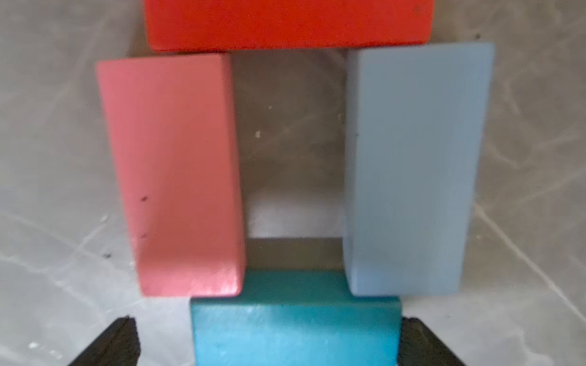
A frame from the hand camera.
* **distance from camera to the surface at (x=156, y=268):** 3 inches
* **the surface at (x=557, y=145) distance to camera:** 4 inches
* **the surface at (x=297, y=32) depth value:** 3 inches
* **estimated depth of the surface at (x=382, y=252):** 4 inches
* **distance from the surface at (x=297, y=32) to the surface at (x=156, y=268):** 3 inches
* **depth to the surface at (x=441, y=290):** 4 inches
